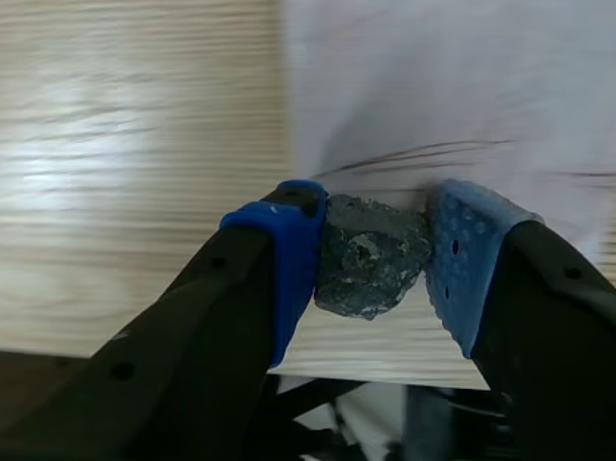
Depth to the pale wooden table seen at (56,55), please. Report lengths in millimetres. about 124 mm
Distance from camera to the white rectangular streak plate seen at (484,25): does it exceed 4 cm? yes
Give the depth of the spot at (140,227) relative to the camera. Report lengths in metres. about 0.148 m
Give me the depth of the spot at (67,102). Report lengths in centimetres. about 13.0 cm
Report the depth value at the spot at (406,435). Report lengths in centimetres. about 51.5 cm
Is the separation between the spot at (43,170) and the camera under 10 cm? no
